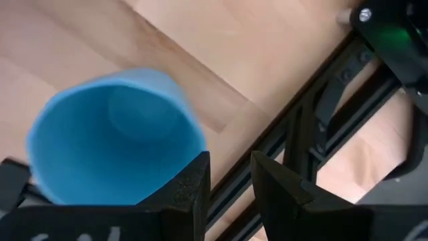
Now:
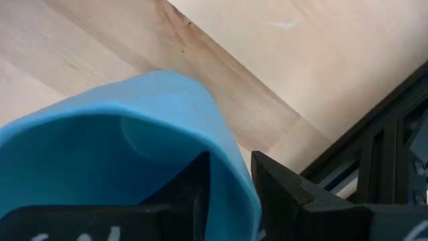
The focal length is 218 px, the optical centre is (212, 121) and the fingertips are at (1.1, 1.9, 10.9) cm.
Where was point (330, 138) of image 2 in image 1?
[271, 116]
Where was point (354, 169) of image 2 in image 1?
[283, 140]
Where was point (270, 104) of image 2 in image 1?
[224, 91]
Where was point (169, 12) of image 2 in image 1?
[143, 24]
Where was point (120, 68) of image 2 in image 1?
[105, 66]
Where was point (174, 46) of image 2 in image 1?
[148, 48]
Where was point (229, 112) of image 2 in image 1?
[193, 97]
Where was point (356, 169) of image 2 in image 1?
[285, 140]
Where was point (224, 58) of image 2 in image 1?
[186, 57]
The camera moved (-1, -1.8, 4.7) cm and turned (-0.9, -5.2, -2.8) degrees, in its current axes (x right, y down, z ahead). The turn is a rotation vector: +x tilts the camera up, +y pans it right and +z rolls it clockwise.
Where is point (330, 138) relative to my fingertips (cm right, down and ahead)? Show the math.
Match in image 1: (271, 116)
Lens distortion: small
With the camera's turn undone = (271, 116) rotated by (0.9, 5.2, 2.8) degrees = (293, 116)
Parallax in x = 293 - 330 = -37 px
Pixels from centre = 293 - 212 = 81 px
Depth = (focal length * move right - pixels from centre * move ahead) / parallax = (218 * (-1) - 81 * 4.7) / (-37) = (-218 - 380.7) / (-37) = -598.7 / (-37) = 16.2 cm
Right of the camera = (x - centre x) * depth / focal length = (330 - 212) * 16.2 / 218 = 8.8 cm
Down from the camera = (y - centre y) * depth / focal length = (138 - 121) * 16.2 / 218 = 1.3 cm
Offset = (right, down, depth) - fingertips = (8.8, 1.3, 16.2) - (1.1, 1.9, 10.9) = (7.7, -0.6, 5.3) cm
Between the fingers? no
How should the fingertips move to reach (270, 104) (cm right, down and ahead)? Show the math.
Match in image 1: (224, 91)
Lens distortion: small
With the camera's turn undone = (224, 91) rotated by (0.9, 5.2, 2.8) degrees = (246, 88)
Parallax in x = 246 - 270 = -24 px
Pixels from centre = 246 - 212 = 34 px
Depth = (focal length * move right - pixels from centre * move ahead) / parallax = (218 * (-1) - 34 * 4.7) / (-24) = (-218 - 159.8) / (-24) = -377.8 / (-24) = 15.7 cm
Right of the camera = (x - centre x) * depth / focal length = (270 - 212) * 15.7 / 218 = 4.2 cm
Down from the camera = (y - centre y) * depth / focal length = (104 - 121) * 15.7 / 218 = -1.2 cm
Offset = (right, down, depth) - fingertips = (4.2, -1.2, 15.7) - (1.1, 1.9, 10.9) = (3.1, -3.1, 4.8) cm
Between the fingers? no
